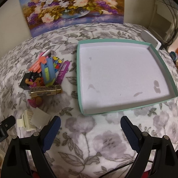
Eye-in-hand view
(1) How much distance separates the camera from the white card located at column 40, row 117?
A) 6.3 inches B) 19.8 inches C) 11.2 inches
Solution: A
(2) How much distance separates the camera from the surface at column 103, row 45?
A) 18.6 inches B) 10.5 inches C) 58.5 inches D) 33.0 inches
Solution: B
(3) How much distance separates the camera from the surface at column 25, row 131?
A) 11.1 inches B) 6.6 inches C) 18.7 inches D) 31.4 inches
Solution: B
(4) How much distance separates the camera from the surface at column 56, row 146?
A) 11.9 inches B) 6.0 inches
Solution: B
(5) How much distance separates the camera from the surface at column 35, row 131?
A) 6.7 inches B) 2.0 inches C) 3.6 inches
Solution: A
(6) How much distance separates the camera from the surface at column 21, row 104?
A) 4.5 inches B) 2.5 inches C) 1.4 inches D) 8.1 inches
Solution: D
